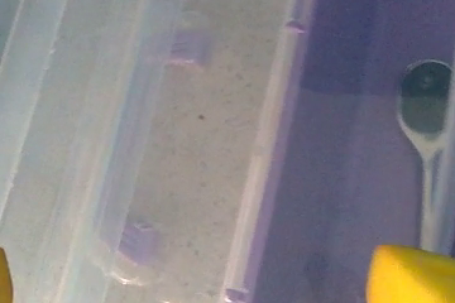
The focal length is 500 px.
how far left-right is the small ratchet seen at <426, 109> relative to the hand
10.6 centimeters to the right
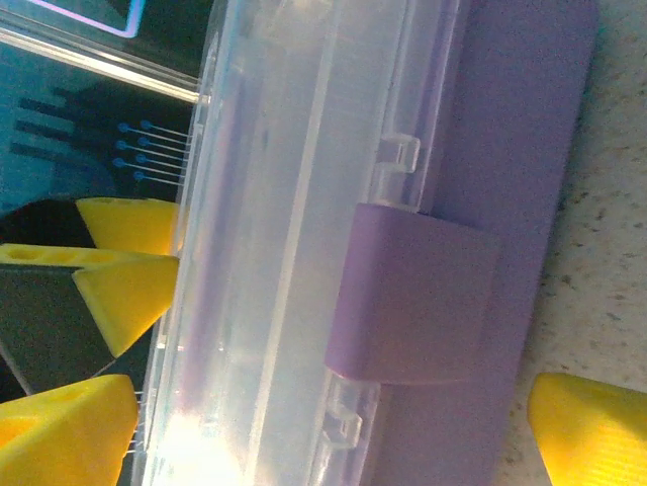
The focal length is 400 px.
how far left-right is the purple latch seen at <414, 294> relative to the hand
2.2 centimeters to the right
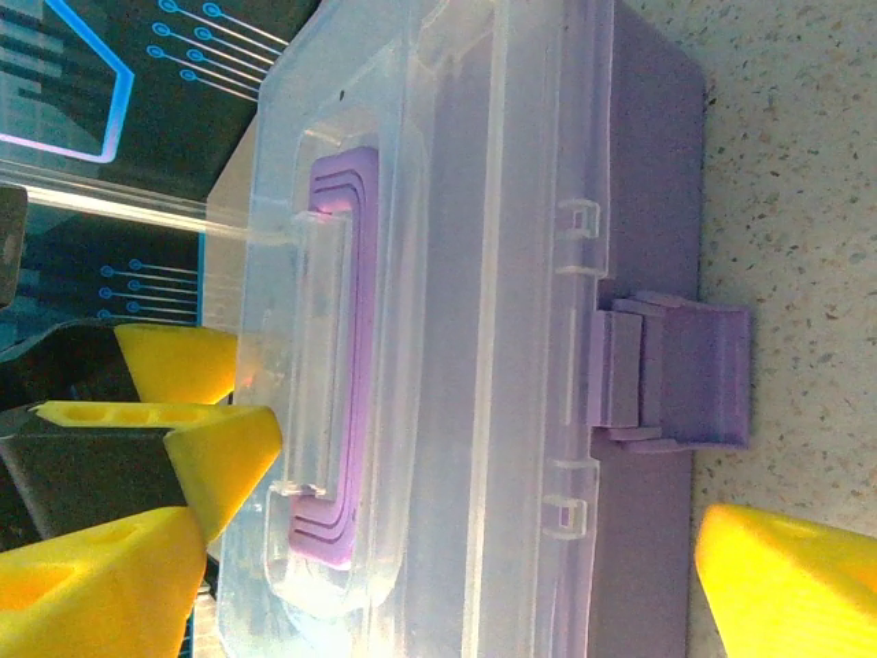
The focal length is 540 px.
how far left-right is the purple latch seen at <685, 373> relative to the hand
7.5 centimeters to the right
